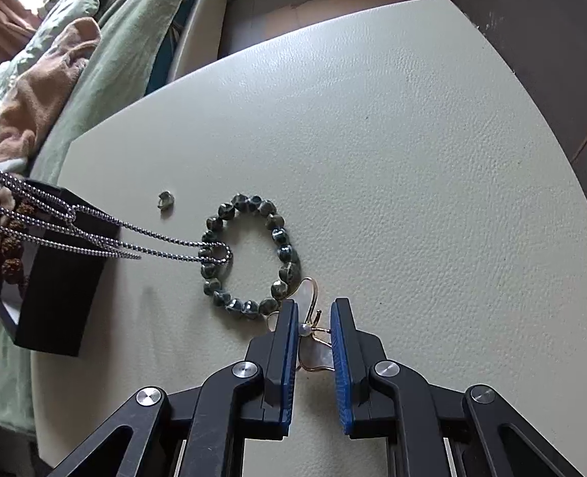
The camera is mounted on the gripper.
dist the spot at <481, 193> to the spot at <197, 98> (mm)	224
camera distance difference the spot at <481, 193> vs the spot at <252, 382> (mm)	56
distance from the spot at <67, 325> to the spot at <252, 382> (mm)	199
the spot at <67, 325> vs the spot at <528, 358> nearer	spot at <528, 358>
